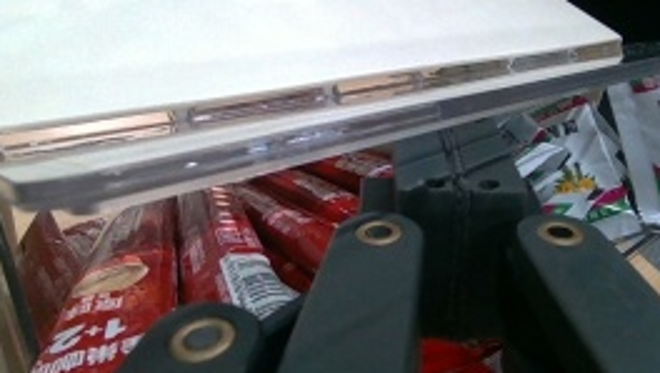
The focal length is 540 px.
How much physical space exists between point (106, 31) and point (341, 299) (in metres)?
0.118

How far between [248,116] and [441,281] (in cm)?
7.9

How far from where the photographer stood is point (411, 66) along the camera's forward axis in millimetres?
180

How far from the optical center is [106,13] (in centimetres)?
15.7

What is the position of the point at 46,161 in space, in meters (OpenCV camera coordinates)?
(-0.058, -0.005, 0.120)

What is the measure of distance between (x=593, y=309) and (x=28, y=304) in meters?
0.121

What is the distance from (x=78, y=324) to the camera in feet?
0.368

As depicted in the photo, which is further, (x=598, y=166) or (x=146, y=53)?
(x=598, y=166)

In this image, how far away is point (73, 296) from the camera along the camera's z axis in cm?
12.5

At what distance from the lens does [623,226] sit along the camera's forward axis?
0.759 ft

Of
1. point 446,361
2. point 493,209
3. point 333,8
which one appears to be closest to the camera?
point 493,209

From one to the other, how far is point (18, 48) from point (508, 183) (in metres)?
0.118

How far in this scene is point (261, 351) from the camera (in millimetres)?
63

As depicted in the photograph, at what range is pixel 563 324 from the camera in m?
0.061

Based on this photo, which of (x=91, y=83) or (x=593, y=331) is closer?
(x=593, y=331)

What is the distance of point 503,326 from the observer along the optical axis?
0.276ft

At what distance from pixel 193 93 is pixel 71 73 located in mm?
27

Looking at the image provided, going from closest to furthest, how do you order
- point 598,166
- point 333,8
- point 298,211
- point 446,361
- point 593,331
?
point 593,331
point 446,361
point 298,211
point 333,8
point 598,166

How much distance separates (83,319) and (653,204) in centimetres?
23.2

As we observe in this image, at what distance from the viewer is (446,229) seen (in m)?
0.089

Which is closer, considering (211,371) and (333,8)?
(211,371)

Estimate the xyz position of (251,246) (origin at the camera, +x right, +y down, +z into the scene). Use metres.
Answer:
(-0.019, 0.015, 0.140)

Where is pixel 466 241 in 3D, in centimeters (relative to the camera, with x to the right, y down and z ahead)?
(2.3, 0.9, 8.9)
